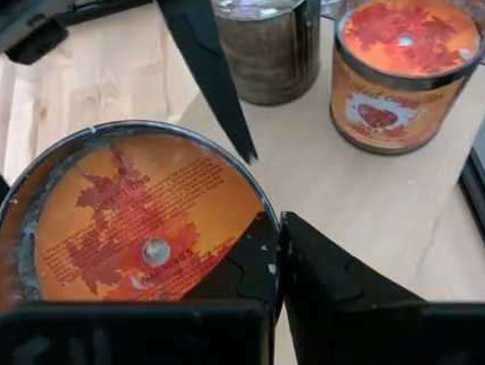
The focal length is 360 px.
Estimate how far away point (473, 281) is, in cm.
33.4
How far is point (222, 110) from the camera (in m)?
0.117
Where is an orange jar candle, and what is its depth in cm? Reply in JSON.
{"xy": [415, 25], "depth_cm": 19.9}
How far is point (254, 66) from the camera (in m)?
0.235
